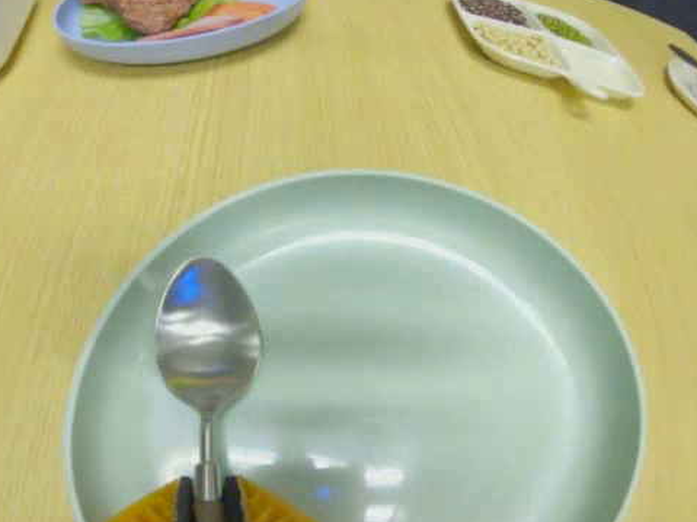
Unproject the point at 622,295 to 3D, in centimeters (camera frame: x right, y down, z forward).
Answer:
(14.5, 1.7, 21.1)

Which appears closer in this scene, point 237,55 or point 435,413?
point 435,413

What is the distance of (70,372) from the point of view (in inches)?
5.88

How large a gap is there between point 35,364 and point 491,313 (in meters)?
0.183

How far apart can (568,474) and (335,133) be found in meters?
0.221

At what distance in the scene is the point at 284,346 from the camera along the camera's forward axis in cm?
16.4

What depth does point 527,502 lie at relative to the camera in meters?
0.140

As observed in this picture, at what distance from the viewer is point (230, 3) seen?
1.039 ft

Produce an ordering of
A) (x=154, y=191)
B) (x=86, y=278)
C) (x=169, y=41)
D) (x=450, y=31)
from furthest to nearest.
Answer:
(x=450, y=31), (x=169, y=41), (x=154, y=191), (x=86, y=278)

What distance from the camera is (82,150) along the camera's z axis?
0.224 metres

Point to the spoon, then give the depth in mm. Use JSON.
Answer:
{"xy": [208, 345], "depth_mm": 149}

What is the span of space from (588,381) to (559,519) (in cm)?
6.2

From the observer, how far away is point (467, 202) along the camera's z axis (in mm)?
191

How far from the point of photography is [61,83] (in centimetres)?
26.4

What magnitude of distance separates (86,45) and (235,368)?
26.6 centimetres

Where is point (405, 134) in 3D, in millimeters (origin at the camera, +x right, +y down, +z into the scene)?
(35, -82, 258)

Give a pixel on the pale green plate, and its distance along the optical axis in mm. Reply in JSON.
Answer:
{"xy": [445, 359], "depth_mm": 171}

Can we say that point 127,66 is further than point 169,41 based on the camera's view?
Yes

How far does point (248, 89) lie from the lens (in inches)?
10.62
